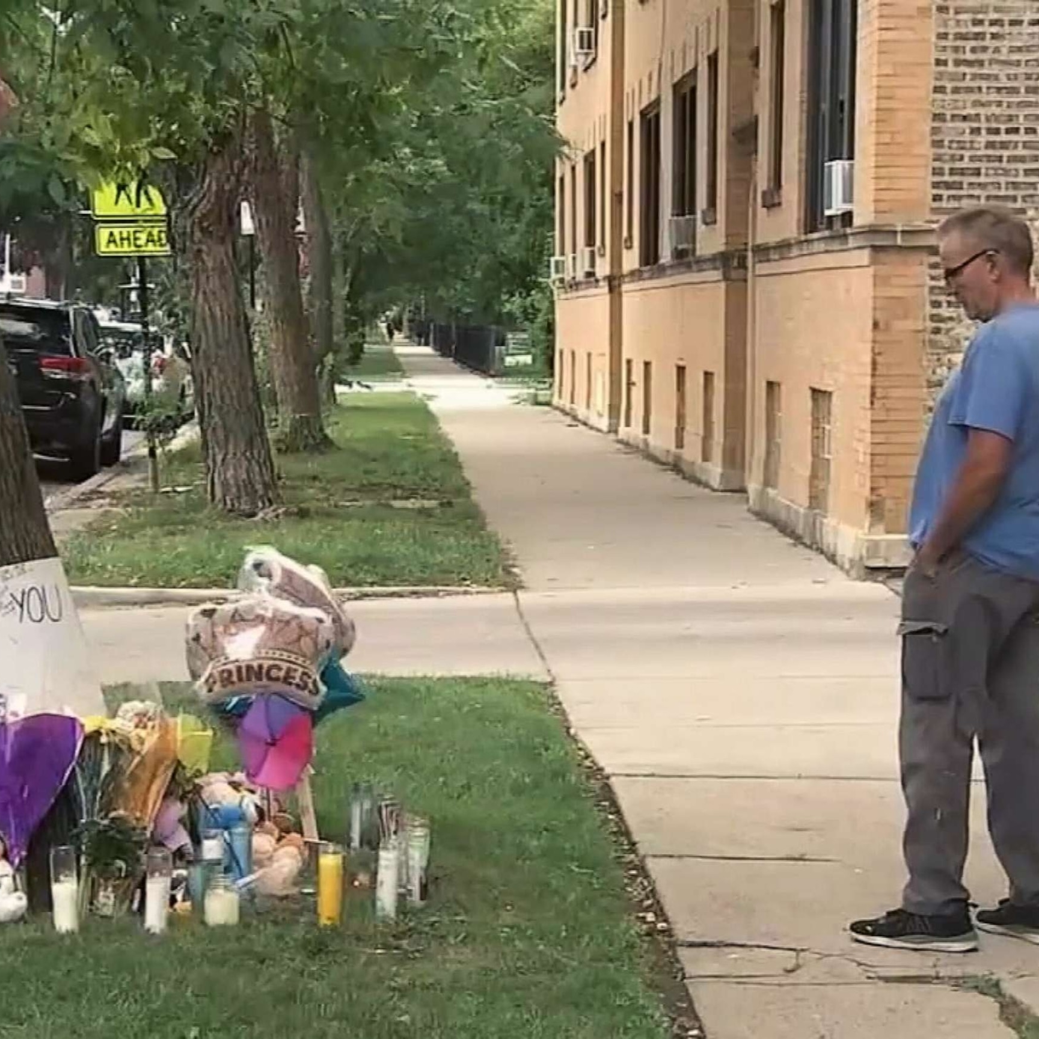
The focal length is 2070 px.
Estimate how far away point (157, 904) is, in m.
5.180
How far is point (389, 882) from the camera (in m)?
5.328
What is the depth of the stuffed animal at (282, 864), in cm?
552.0
